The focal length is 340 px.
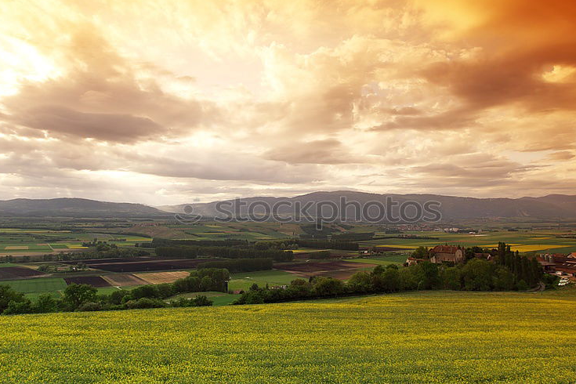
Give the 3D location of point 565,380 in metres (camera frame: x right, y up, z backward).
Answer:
(17.40, -11.91, -19.30)

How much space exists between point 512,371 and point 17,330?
40368 millimetres

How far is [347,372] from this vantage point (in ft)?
67.0

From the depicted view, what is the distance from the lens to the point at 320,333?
31.2m

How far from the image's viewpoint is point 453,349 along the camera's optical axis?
83.6 feet

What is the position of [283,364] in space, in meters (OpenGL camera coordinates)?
(-0.26, -11.79, -22.02)

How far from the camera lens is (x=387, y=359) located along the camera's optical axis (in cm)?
2296

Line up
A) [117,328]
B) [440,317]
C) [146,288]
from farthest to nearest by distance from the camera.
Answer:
[146,288], [440,317], [117,328]

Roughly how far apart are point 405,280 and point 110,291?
66.5m

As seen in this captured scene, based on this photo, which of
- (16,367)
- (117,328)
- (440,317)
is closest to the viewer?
(16,367)

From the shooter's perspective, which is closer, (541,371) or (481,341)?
(541,371)

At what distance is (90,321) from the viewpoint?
35799 mm

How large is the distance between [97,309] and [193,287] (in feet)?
87.4

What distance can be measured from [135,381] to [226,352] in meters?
7.28

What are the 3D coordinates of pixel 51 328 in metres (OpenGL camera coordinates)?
(-21.99, -13.05, -32.15)

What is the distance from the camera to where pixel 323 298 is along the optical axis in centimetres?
6217

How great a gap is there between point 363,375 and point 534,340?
19089 millimetres

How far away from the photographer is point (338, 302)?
55717 millimetres

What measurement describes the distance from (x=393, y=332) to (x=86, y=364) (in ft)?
83.4

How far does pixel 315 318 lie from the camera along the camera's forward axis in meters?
38.9

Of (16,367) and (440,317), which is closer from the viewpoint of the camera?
(16,367)

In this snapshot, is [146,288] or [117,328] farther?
[146,288]

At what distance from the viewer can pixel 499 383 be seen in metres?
18.9
